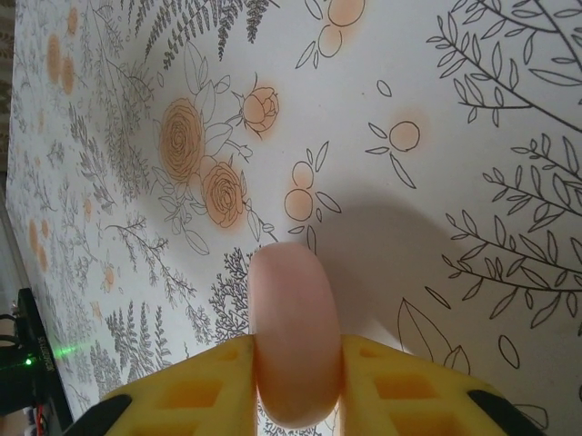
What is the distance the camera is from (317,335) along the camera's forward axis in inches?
3.10

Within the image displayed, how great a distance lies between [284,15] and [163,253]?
130 millimetres

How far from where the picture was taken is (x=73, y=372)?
327 millimetres

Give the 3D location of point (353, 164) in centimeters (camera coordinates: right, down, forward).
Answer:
(1.8, -1.6, 10.5)

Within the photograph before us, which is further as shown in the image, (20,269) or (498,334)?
(20,269)

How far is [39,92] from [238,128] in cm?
30.4

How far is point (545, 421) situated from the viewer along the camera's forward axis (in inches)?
3.02

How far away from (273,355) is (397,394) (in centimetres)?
2.7

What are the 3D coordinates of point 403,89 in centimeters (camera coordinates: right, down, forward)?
(2.9, -3.4, 9.3)

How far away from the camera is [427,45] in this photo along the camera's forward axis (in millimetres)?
88

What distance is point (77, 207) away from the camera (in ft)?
0.92

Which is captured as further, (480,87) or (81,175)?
(81,175)

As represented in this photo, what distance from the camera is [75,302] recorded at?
0.30 m

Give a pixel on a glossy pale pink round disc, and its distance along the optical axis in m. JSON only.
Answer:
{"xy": [294, 309], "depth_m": 0.080}

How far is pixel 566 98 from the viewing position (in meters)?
0.07

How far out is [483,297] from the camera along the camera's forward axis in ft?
0.27

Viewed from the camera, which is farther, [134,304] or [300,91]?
[134,304]

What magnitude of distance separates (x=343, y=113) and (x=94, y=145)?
0.685ft
